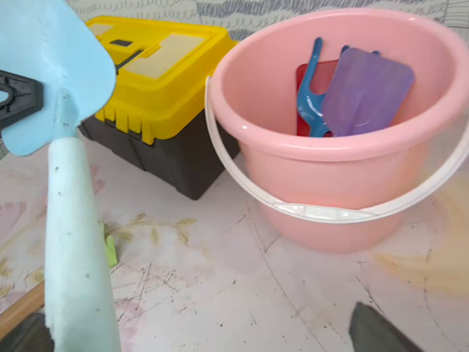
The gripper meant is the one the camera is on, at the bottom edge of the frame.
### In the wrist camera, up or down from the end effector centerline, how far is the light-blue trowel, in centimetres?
5.5 centimeters up relative to the gripper axis.

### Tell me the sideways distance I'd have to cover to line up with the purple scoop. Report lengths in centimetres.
My estimate is 17.9 centimeters right.

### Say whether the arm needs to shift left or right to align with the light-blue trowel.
Going by the photo, left.

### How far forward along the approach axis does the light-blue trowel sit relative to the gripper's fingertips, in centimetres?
11.2 centimeters in the pointing direction.

